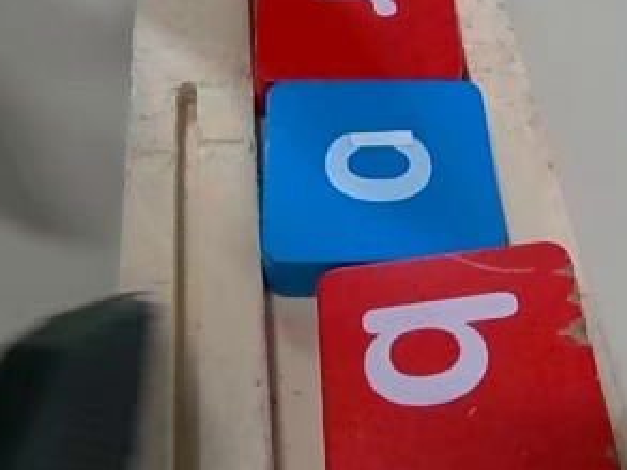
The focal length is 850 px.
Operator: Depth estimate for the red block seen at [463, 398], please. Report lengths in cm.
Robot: ~9.1 cm
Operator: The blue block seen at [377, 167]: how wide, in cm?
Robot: ~3.1 cm
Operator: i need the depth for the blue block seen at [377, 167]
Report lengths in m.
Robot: ~0.112 m
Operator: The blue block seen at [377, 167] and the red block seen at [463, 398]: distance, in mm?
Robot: ~35 mm
